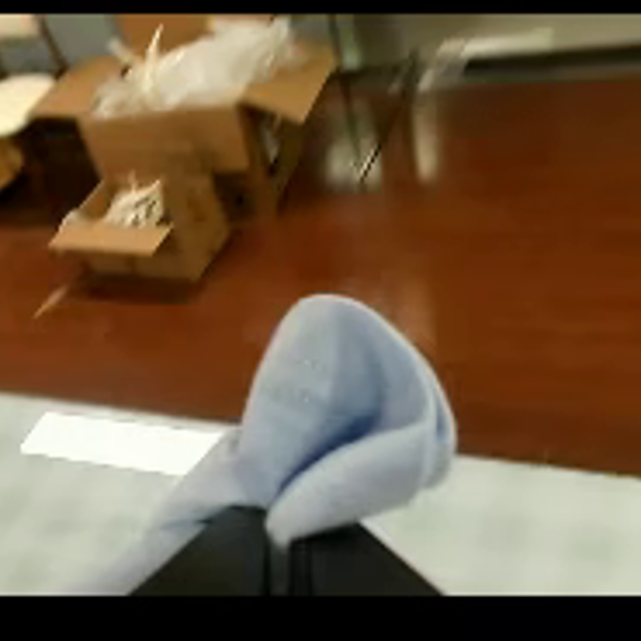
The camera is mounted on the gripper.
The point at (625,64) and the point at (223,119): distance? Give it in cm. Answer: Approx. 125.6 cm.
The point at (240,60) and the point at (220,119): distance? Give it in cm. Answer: Approx. 17.4 cm.
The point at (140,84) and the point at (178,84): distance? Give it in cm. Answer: Approx. 13.5 cm.
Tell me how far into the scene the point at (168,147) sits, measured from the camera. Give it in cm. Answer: Approx. 216.7 cm.
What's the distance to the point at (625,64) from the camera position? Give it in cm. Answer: Approx. 247.9 cm.
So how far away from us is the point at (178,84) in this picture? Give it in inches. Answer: Approx. 83.6 in.
